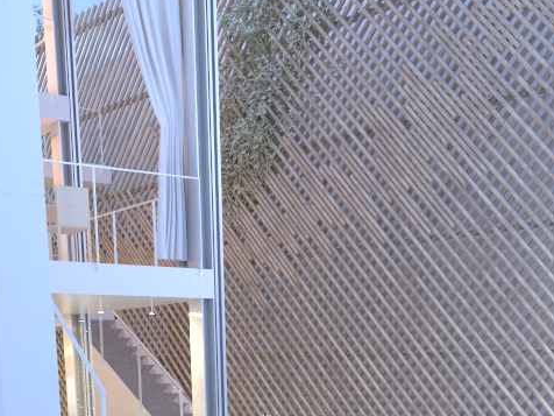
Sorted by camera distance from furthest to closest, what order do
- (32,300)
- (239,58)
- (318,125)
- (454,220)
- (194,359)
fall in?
(239,58) → (318,125) → (454,220) → (194,359) → (32,300)

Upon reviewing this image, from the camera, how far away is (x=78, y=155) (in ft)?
24.9

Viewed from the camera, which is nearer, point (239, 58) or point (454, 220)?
point (454, 220)

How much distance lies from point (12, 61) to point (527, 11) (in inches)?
162

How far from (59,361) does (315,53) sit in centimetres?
460

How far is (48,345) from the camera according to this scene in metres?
3.27

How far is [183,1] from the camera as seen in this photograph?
616 cm

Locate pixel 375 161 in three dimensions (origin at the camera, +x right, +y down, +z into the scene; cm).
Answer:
(70, -29, 739)

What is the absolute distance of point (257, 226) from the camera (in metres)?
8.26

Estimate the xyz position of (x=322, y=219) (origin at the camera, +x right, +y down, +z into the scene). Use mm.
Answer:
(347, 101, 7711)

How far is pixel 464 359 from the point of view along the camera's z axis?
259 inches

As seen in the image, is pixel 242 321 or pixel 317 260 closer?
pixel 317 260

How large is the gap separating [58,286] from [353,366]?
9.00 ft

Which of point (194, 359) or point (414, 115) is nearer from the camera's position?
point (194, 359)

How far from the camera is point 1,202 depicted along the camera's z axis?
3261 mm

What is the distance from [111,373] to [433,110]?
368 cm

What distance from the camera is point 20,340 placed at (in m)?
3.21

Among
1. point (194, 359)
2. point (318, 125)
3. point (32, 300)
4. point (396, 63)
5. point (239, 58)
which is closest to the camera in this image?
point (32, 300)

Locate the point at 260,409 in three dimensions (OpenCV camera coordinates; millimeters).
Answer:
(-148, 1615, 8089)

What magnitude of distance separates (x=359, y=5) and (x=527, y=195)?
6.52 ft

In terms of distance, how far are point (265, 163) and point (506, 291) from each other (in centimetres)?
253

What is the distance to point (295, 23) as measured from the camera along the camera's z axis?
8.22m

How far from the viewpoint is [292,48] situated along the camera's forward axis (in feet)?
26.6
